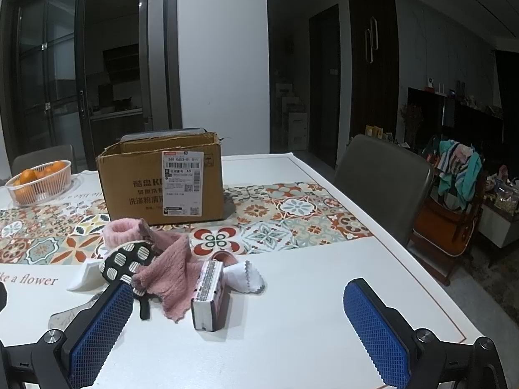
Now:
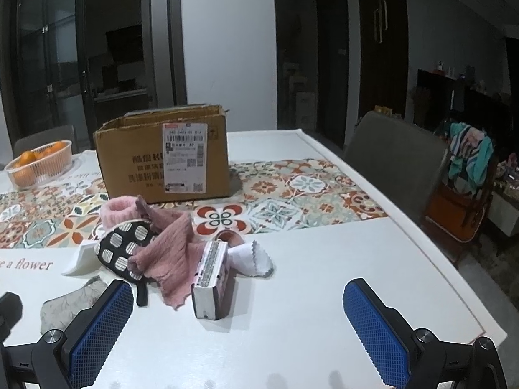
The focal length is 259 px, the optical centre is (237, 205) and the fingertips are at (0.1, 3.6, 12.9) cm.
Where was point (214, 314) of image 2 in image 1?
[212, 326]
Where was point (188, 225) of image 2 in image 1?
[186, 246]
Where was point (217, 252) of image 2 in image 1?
[213, 271]
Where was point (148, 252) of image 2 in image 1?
[150, 270]
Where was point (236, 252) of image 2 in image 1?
[230, 271]
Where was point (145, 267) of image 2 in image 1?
[147, 284]
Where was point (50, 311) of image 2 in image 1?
[58, 323]
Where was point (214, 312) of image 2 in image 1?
[211, 324]
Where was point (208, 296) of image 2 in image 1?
[206, 309]
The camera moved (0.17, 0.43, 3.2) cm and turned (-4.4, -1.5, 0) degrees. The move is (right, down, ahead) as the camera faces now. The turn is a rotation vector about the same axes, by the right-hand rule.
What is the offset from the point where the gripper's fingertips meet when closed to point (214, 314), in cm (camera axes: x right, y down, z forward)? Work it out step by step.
In image 1: (212, 326)
Lens distortion: too large to triangulate
Estimated depth ≈ 24.3 cm
Right of the camera ≈ -2.3 cm
Down from the camera ≈ 11.0 cm
From the fingertips = (right, down, depth) − fingertips = (-2.3, 11.0, 24.3) − (0.1, 3.6, 12.9) = (-2.4, 7.4, 11.4) cm
Between the fingers? no
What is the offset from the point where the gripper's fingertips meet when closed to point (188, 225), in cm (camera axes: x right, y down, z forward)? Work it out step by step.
In image 1: (186, 246)
Lens distortion: small
Without the rotation = (186, 246) rotated by (4.4, 1.5, 0) degrees = (193, 226)
Parallax in x = 193 − 188 = 5 px, too small to triangulate
Estimated depth ≈ 32.8 cm
Right of the camera = (x − centre x) × depth / focal length = (188 − 237) × 32.8 / 259 = -6.2 cm
Down from the camera = (y − centre y) × depth / focal length = (225 − 205) × 32.8 / 259 = 2.5 cm
From the fingertips = (right, down, depth) − fingertips = (-6.2, 2.5, 32.8) − (0.1, 3.6, 12.9) = (-6.3, -1.1, 19.9) cm
Between the fingers? no
